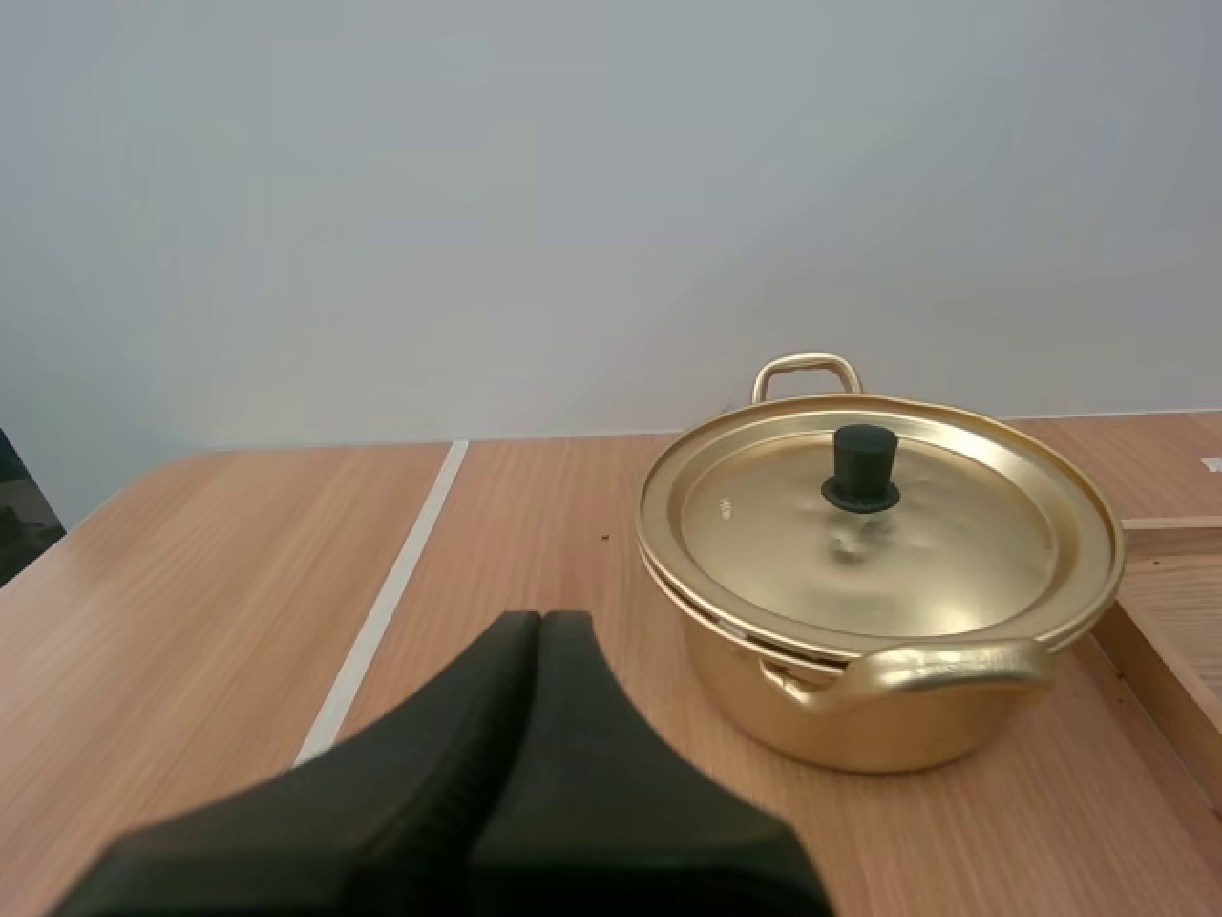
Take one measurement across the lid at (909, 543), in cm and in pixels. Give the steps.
Actual size ≈ 16.8 cm
Edge pixels: (671, 447), (1095, 618)
Size in pixels = sqrt((1095 - 671)^2 + (618 - 447)^2) = 457 px
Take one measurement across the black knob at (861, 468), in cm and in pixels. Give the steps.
Actual size ≈ 3.2 cm
Edge pixels: (861, 425), (861, 512)
Size in pixels = 512 - 425 = 87 px
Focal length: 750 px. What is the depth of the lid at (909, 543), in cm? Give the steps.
Depth = focal length * actual size / size in pixels = 750 * 16.8 / 457 = 27.6 cm
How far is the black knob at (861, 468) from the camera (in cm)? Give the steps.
Depth = focal length * actual size / size in pixels = 750 * 3.2 / 87 = 27.6 cm
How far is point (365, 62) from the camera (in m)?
0.385
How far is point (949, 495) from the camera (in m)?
0.273
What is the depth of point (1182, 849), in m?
0.227
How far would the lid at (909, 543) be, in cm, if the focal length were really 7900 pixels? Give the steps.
Depth = focal length * actual size / size in pixels = 7900 * 16.8 / 457 = 290.4 cm
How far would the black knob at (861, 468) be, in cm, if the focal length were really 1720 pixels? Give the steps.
Depth = focal length * actual size / size in pixels = 1720 * 3.2 / 87 = 63.3 cm
